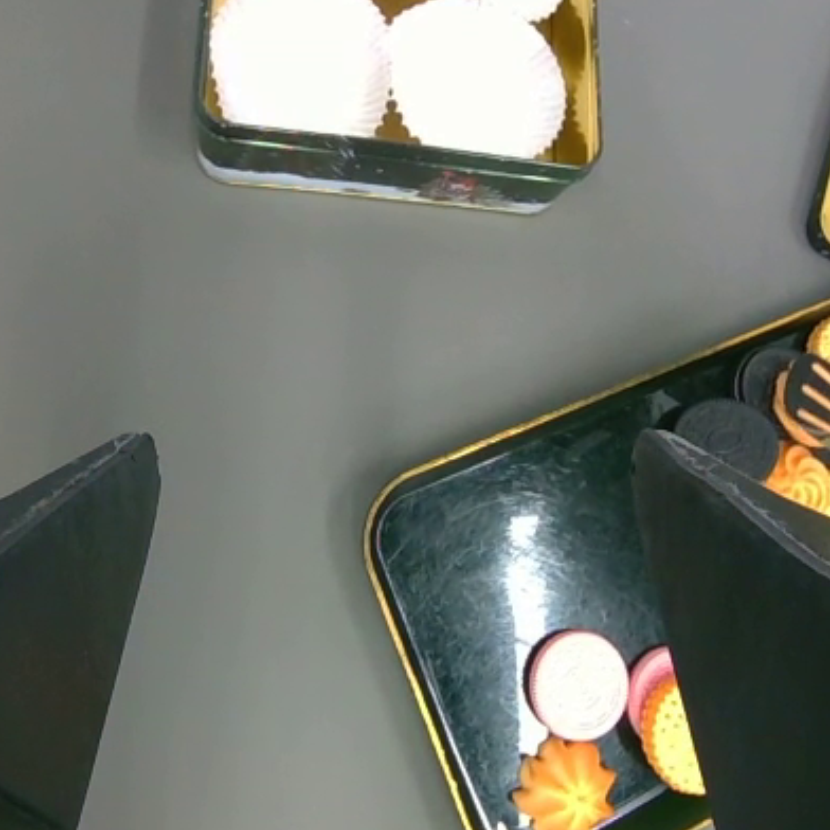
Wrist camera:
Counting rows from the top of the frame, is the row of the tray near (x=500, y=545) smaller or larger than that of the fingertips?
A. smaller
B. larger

B

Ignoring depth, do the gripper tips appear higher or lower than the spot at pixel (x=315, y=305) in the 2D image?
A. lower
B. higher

A

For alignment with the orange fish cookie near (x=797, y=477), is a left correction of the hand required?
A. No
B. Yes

A

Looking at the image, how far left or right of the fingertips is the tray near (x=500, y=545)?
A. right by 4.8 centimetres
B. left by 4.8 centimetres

A

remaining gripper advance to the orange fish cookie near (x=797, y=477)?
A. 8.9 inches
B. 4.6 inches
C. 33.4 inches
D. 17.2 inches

B

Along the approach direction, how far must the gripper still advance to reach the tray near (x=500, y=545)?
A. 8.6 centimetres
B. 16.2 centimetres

A

